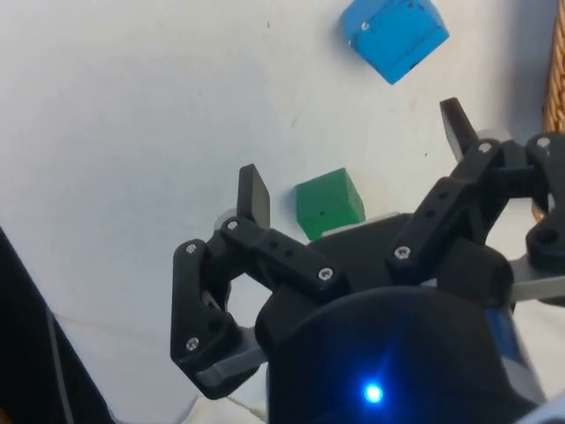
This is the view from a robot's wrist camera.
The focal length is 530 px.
Is it the green cube at <328, 202> or the blue cube at <395, 35> that's farther from the camera?
The green cube.
What is the depth value of the spot at pixel <116, 352>?
0.696 m.
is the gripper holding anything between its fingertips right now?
No, nothing held
need distance the blue cube at <395, 35> to the green cube at <328, 202>
0.157 m.
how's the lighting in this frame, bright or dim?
Bright
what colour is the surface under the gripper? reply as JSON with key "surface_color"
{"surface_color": "white"}
